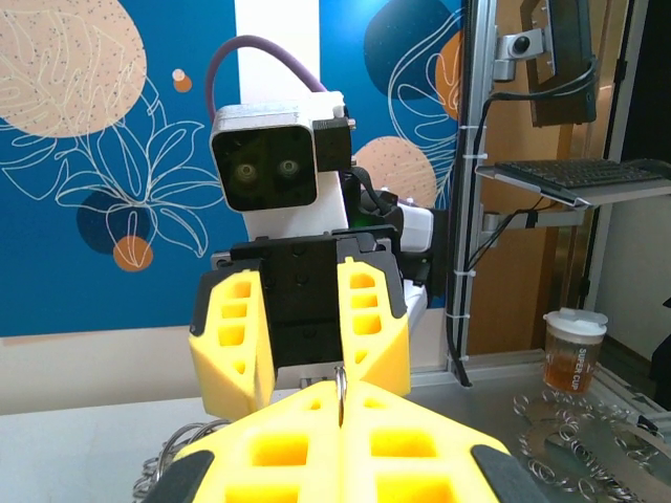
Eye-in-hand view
[INFO] sensor-to-pixel x=541, y=479 distance: 54cm
[INFO] camera depth of pixel x=139, y=265: 68cm
[INFO] sensor-to-pixel x=382, y=315 distance: 15cm
[INFO] farthest of pixel x=279, y=411 and pixel x=36, y=258: pixel x=36, y=258
[INFO] lens-to-pixel x=468, y=234 distance: 72cm
